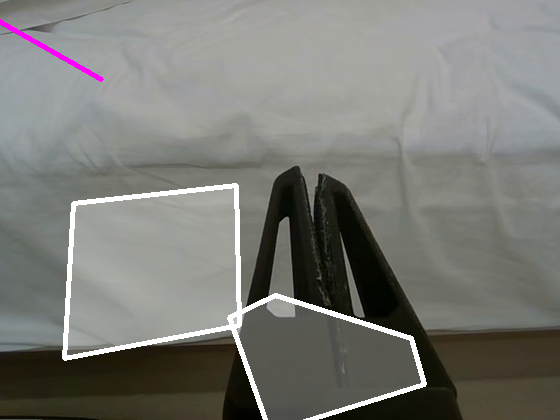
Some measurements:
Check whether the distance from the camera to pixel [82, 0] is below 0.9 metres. yes
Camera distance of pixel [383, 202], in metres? 0.359
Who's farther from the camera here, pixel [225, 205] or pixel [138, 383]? pixel [138, 383]
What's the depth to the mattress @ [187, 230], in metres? 0.380
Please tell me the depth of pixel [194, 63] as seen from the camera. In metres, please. 0.373
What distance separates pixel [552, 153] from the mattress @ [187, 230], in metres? 0.315
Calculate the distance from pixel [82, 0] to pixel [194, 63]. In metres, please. 0.184
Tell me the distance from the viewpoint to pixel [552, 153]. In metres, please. 0.345
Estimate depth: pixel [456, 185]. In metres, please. 0.353
